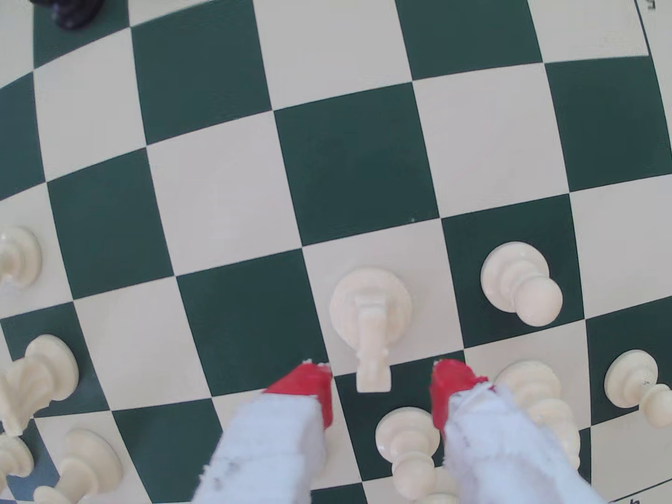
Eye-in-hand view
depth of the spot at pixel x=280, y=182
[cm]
14.9 centimetres
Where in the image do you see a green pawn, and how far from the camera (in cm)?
can't see any green pawn
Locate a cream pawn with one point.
x=518, y=284
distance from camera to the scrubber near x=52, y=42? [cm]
no scrubber visible
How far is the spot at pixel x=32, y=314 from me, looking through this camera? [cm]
15.8 centimetres
